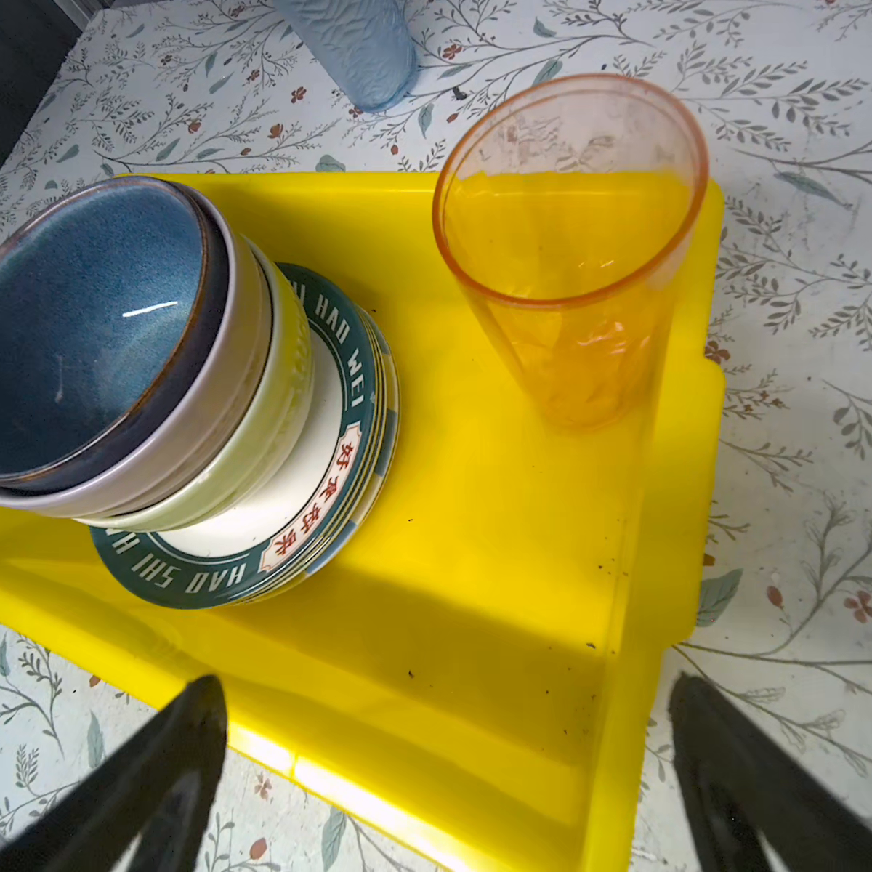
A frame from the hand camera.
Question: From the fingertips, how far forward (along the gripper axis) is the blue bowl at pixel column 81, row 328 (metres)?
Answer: 0.200

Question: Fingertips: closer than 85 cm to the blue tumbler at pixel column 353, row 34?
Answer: Yes

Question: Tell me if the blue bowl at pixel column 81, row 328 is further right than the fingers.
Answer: No

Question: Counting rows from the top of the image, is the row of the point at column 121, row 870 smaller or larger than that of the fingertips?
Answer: Larger

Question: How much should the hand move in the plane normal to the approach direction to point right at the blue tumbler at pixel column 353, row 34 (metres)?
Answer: 0.064 to the left, 0.163 up

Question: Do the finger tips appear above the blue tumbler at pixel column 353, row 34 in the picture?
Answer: No

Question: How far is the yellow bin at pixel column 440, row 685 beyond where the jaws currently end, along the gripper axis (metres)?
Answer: 0.104

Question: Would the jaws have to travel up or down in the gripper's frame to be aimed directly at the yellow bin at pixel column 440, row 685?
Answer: down

